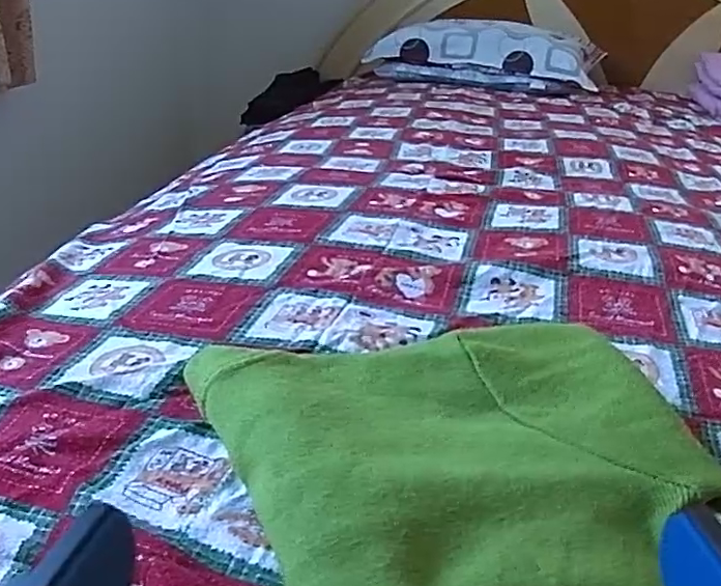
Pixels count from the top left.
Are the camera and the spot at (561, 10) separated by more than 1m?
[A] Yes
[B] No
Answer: [A]
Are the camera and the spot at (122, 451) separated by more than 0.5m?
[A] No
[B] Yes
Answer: [A]
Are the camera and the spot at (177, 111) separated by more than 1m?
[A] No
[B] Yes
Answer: [B]
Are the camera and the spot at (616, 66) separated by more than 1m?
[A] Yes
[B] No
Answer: [A]
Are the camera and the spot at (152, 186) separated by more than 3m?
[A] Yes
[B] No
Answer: [B]
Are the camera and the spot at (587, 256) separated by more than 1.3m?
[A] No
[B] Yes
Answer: [A]
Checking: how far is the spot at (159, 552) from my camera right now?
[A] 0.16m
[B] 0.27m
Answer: [B]
